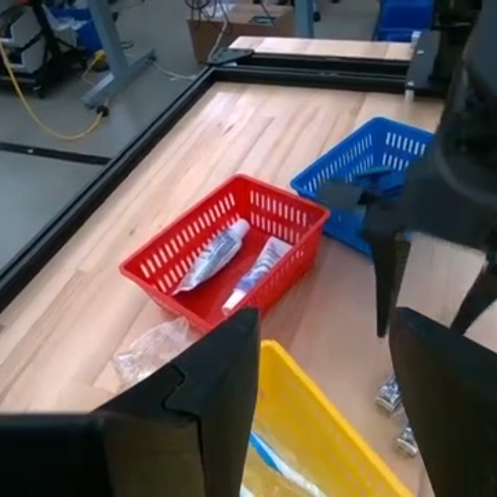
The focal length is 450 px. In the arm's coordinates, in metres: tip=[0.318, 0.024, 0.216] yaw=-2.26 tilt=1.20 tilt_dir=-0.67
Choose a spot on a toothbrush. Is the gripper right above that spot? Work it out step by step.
Toothbrush: at (269, 456)
Spot straight below the gripper: below the image
Error right in the image ≈ -0.031 m
Error up in the image ≈ 0.051 m
Image right, in the arm's axes = (cos(yaw), sin(yaw)) = (cos(-2.26), sin(-2.26)) = (-0.636, -0.772)
Image up, in the arm's axes = (-sin(yaw), cos(yaw)) = (0.772, -0.636)
Move = error right · image right + error up · image up = -0.031 · (-0.636, -0.772) + 0.051 · (0.772, -0.636) = (0.059, -0.009) m
Target = tip + move = (0.318, 0.024) + (0.059, -0.009) = (0.377, 0.015) m
Distance to move = √(0.059² + (-0.009)²) = 0.060 m
Lined up (within 0.02 m)? 0.060 ≥ 0.02, so no
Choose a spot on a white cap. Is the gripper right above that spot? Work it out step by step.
White cap: at (238, 228)
Spot straight below the gripper: below the image
Error right in the image ≈ -0.067 m
Error up in the image ≈ 0.270 m
Image right, in the arm's axes = (cos(yaw), sin(yaw)) = (cos(-2.26), sin(-2.26)) = (-0.636, -0.772)
Image up, in the arm's axes = (-sin(yaw), cos(yaw)) = (0.772, -0.636)
Move = error right · image right + error up · image up = -0.067 · (-0.636, -0.772) + 0.270 · (0.772, -0.636) = (0.251, -0.120) m
Target = tip + move = (0.318, 0.024) + (0.251, -0.120) = (0.569, -0.096) m
Distance to move = √(0.251² + (-0.120)²) = 0.278 m
Lined up (within 0.02 m)? 0.278 ≥ 0.02, so no
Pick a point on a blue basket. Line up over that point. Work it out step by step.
Blue basket: at (385, 144)
Spot straight below the gripper: below the image
Error right in the image ≈ 0.091 m
Error up in the image ≈ 0.379 m
Image right, in the arm's axes = (cos(yaw), sin(yaw)) = (cos(-2.26), sin(-2.26)) = (-0.636, -0.772)
Image up, in the arm's axes = (-sin(yaw), cos(yaw)) = (0.772, -0.636)
Move = error right · image right + error up · image up = 0.091 · (-0.636, -0.772) + 0.379 · (0.772, -0.636) = (0.235, -0.311) m
Target = tip + move = (0.318, 0.024) + (0.235, -0.311) = (0.553, -0.287) m
Distance to move = √(0.235² + (-0.311)²) = 0.390 m
Lined up already (within 0.02 m)? 0.390 ≥ 0.02, so no
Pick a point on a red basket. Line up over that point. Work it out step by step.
Red basket: at (285, 216)
Spot straight below the gripper: below the image
Error right in the image ≈ -0.020 m
Error up in the image ≈ 0.267 m
Image right, in the arm's axes = (cos(yaw), sin(yaw)) = (cos(-2.26), sin(-2.26)) = (-0.636, -0.772)
Image up, in the arm's axes = (-sin(yaw), cos(yaw)) = (0.772, -0.636)
Move = error right · image right + error up · image up = -0.020 · (-0.636, -0.772) + 0.267 · (0.772, -0.636) = (0.219, -0.154) m
Target = tip + move = (0.318, 0.024) + (0.219, -0.154) = (0.537, -0.130) m
Distance to move = √(0.219² + (-0.154)²) = 0.268 m
Lined up already (within 0.02 m)? 0.268 ≥ 0.02, so no
